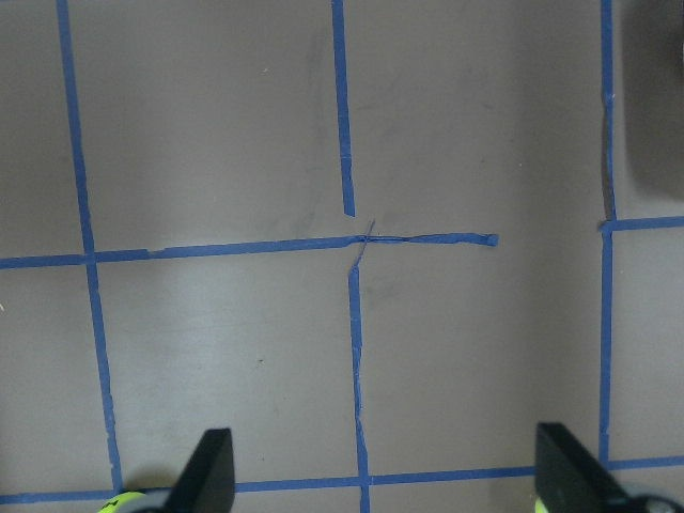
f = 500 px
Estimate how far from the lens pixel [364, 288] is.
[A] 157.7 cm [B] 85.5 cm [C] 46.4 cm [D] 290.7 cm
C
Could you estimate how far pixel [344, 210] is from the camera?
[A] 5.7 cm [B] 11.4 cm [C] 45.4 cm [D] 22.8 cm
C
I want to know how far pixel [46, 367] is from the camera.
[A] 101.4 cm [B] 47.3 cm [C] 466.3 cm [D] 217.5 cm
B
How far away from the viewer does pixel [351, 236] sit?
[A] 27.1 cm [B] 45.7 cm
B
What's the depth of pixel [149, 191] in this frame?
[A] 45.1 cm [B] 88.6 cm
A
